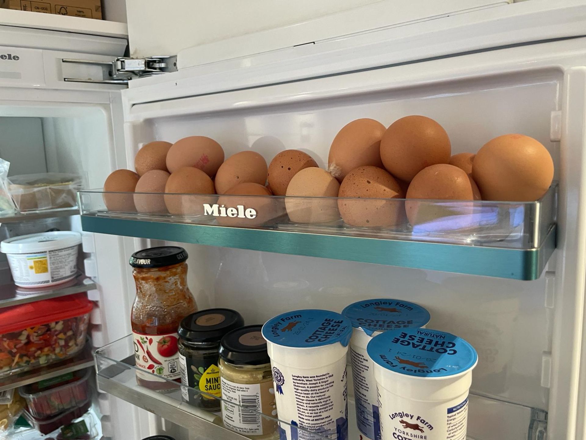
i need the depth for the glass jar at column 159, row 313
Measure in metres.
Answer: 0.701 meters.
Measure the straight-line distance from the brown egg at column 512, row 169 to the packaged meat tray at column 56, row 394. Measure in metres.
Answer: 0.737 meters.
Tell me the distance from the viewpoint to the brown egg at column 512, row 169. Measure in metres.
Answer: 0.477 meters.
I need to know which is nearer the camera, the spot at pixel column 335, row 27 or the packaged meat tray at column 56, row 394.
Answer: The spot at pixel column 335, row 27.
